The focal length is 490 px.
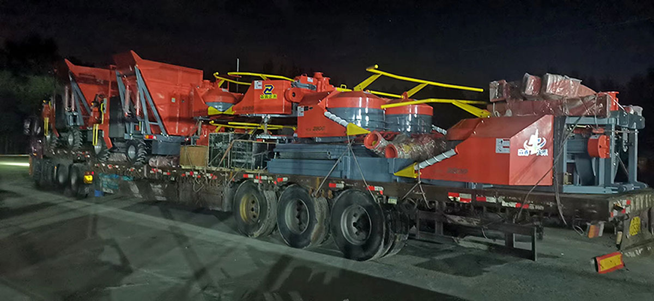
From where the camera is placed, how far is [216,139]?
36.2 feet

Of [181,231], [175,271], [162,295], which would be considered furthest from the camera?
[181,231]

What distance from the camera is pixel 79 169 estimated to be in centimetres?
1628

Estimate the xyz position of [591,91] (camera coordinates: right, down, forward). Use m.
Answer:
(3.73, -0.83, 6.98)

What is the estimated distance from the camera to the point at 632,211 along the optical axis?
6008 mm

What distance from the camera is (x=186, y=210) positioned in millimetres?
13734

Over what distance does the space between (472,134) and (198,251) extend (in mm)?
4923

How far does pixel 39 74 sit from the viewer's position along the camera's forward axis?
49875mm

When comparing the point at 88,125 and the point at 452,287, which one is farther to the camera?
the point at 88,125

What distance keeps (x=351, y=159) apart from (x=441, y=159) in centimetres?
186

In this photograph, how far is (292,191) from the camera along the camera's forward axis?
30.1ft

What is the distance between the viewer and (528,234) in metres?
6.20

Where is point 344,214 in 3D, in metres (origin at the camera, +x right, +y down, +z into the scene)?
(0.29, 1.07, 8.23)

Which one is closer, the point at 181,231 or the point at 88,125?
the point at 181,231

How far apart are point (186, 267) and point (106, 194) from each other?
11692mm

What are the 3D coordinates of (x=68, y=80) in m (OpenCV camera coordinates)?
(-8.47, -2.30, 16.20)

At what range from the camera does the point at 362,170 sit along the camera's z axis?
811cm

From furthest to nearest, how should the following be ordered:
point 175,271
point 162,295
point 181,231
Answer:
point 181,231 > point 175,271 > point 162,295

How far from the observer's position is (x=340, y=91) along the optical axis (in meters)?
9.76

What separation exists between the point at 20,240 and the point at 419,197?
7.37m

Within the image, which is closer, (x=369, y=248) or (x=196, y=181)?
(x=369, y=248)

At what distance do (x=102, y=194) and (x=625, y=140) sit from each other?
14.9m

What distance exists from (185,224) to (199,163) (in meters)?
1.43
